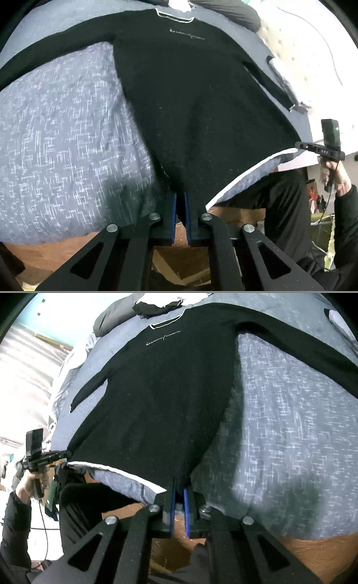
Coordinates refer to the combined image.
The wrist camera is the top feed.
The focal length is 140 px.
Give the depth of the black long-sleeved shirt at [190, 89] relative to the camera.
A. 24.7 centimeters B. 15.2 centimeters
A.
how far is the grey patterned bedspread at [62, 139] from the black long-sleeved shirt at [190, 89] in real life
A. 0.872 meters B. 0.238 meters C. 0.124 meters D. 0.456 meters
B.
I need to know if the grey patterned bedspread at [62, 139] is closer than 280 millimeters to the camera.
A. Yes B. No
A.
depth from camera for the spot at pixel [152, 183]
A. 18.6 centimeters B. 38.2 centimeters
A.
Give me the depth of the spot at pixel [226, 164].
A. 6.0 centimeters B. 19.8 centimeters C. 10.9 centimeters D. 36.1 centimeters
B.
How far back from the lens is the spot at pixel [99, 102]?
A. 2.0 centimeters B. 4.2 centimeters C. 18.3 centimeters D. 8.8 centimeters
C.
